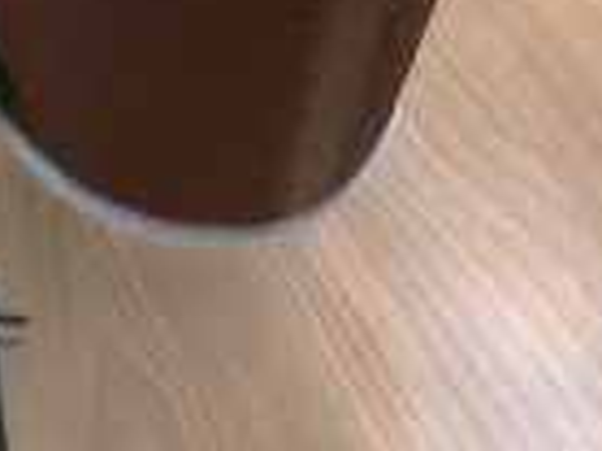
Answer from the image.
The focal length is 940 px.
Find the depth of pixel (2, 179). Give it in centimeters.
Approx. 29.8 cm.
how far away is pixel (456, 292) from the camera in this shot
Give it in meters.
Approx. 0.244 m.
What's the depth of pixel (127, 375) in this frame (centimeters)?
Approx. 24.3 cm.
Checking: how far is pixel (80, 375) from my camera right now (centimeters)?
Approx. 24.5 cm.
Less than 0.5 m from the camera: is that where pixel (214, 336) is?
Yes.
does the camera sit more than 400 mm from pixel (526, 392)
No.
